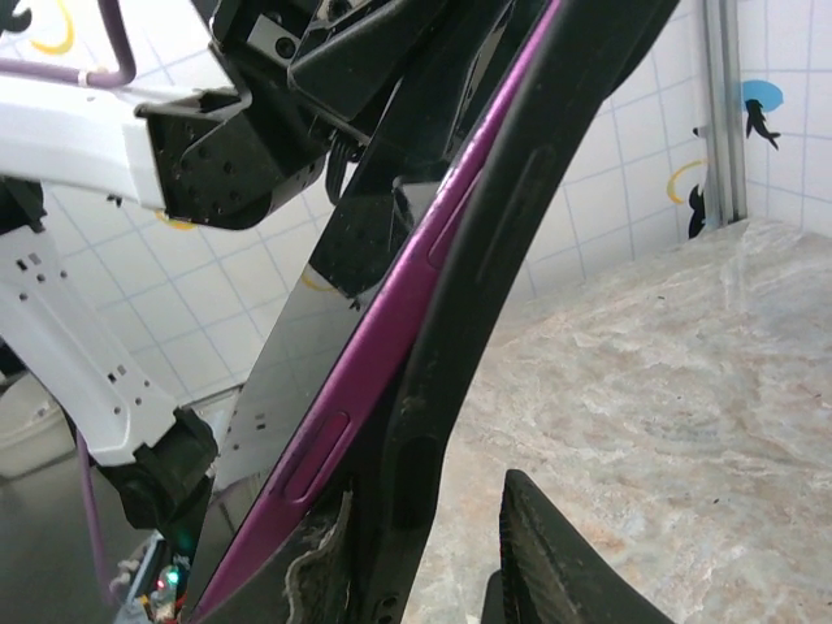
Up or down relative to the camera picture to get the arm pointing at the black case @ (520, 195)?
up
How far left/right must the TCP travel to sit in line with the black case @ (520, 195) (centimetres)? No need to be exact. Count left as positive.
-1
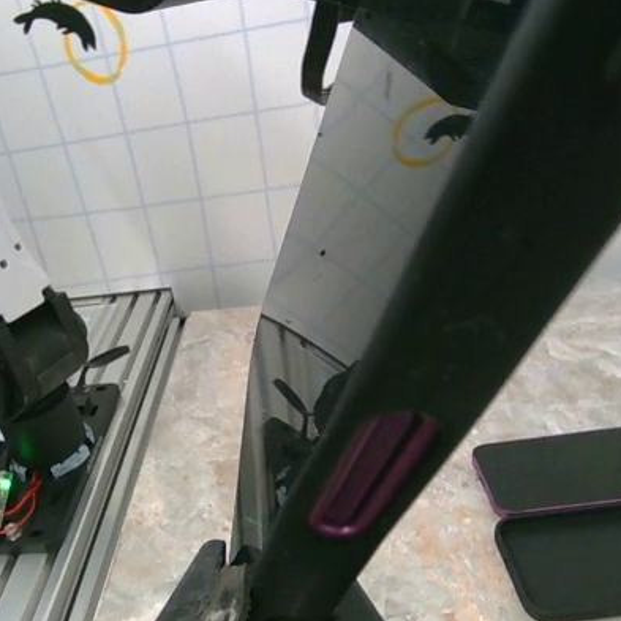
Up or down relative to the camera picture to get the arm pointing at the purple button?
up
